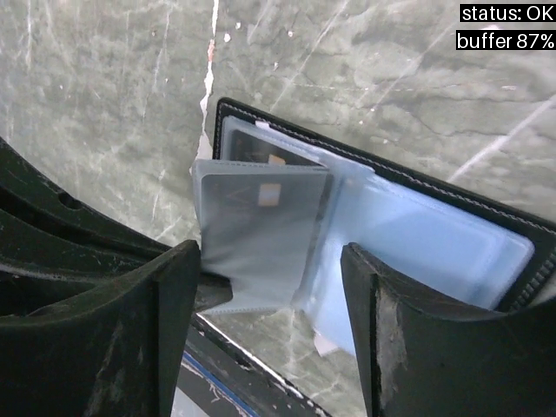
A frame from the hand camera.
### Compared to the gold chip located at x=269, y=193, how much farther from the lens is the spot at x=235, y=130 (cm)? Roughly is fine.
3 cm

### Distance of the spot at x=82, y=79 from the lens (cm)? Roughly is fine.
24 cm

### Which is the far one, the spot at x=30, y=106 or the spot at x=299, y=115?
the spot at x=30, y=106

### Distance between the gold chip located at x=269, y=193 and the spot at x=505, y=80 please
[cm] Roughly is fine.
9 cm

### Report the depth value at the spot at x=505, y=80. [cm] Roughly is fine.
11 cm

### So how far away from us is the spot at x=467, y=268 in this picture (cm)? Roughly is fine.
13 cm

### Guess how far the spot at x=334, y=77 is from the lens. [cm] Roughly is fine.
14 cm

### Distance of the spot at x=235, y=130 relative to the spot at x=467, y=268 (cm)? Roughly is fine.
12 cm

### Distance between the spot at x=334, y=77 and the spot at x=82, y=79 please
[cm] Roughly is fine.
20 cm

